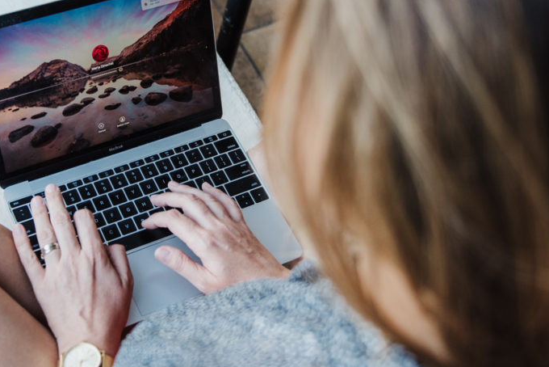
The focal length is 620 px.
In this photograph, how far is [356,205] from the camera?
35 cm

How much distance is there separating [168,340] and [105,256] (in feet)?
0.67

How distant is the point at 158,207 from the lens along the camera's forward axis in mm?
830

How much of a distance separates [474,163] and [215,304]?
379 mm

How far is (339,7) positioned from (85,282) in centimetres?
53

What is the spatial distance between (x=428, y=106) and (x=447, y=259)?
0.09 meters

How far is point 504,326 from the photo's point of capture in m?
0.36

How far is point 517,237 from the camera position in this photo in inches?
12.6

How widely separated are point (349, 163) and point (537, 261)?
0.37 ft

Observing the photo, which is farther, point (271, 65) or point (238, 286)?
point (238, 286)

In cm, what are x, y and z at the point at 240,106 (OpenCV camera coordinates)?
(-5, -12, 94)

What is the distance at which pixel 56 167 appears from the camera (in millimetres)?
827

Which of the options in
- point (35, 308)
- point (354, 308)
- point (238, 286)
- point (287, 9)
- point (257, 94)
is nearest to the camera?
point (287, 9)

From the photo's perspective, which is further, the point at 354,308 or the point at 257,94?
the point at 257,94

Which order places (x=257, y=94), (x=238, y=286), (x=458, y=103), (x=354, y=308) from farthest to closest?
(x=257, y=94)
(x=238, y=286)
(x=354, y=308)
(x=458, y=103)

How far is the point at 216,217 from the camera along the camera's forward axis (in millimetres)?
795

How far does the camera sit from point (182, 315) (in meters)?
0.63

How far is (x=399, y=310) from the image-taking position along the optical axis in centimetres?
40

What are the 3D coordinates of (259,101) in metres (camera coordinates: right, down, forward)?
(-0.04, -0.23, 1.71)

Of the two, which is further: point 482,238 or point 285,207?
point 285,207

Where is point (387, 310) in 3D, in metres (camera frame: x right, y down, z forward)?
(0.07, 0.08, 0.40)

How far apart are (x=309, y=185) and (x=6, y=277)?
519mm

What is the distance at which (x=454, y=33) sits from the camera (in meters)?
0.28
